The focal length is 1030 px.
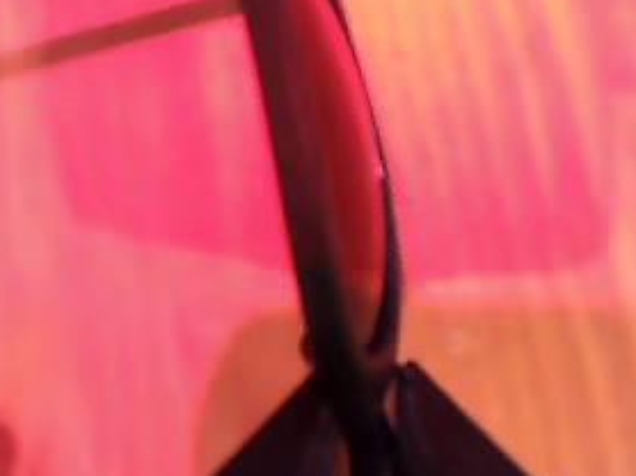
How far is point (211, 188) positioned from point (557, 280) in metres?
0.053

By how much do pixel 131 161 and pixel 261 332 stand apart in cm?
3.3

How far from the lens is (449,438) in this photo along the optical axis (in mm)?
110

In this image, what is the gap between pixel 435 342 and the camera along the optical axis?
0.155 m

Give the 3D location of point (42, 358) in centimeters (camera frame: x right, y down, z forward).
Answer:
(-4.3, 1.9, 16.4)

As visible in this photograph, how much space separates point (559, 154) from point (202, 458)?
0.071m

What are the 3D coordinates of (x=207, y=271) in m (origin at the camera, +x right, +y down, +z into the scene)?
(-0.017, 0.005, 0.159)

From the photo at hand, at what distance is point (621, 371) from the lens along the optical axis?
15.2cm

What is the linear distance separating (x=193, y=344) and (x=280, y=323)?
0.014m

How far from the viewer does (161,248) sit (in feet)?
0.523

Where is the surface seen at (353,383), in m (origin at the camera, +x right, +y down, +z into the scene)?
(0.004, 0.015, 0.108)

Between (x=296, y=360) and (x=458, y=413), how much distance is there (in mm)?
45

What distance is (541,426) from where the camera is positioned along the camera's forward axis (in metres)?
0.154

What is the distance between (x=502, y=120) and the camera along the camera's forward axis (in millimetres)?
150

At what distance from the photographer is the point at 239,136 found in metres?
0.156

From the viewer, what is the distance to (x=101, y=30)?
15.7cm

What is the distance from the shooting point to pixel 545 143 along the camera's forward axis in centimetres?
15.0
